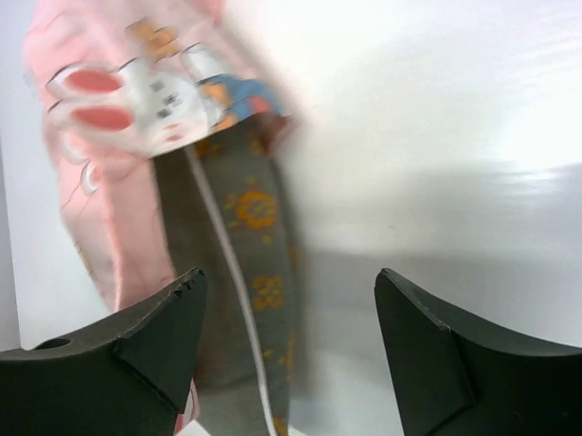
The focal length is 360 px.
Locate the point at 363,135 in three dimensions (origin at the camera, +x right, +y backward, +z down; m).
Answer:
(0.040, -0.201, -0.049)

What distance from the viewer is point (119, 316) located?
0.092 meters

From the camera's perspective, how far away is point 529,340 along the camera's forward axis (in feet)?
0.239

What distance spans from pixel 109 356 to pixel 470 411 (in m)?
0.071

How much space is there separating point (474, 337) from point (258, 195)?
0.148 metres

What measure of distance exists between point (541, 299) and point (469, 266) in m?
0.032

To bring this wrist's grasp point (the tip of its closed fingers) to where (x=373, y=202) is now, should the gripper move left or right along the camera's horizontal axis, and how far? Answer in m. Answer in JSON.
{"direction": "right", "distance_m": 0.048}

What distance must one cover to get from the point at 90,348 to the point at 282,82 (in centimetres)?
20.7

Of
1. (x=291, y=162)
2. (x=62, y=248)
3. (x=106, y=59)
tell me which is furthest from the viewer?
(x=62, y=248)

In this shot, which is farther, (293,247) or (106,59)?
(293,247)

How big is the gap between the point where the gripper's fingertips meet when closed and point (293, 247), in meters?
0.090

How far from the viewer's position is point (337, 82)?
21.0 cm

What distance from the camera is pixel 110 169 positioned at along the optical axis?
0.168m

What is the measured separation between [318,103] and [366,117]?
1.39 inches

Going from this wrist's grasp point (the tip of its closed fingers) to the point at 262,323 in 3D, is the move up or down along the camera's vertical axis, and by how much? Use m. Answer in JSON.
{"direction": "down", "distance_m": 0.032}

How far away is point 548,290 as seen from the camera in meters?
0.152

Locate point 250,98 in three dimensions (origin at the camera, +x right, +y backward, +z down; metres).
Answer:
(-0.022, -0.183, -0.064)

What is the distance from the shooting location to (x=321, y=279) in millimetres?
226

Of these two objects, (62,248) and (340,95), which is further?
(62,248)

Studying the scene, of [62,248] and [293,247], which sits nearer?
[293,247]

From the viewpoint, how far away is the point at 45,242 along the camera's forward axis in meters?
0.543

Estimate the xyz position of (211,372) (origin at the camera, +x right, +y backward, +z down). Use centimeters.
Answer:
(-4.2, -18.2, 7.8)

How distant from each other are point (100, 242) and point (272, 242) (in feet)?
0.294

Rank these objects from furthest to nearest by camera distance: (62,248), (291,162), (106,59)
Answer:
(62,248)
(291,162)
(106,59)

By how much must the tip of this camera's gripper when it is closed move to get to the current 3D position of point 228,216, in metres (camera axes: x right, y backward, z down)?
(-0.033, -0.044, -0.026)

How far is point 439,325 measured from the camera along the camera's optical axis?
83mm

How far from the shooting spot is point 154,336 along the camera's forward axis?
9.0cm
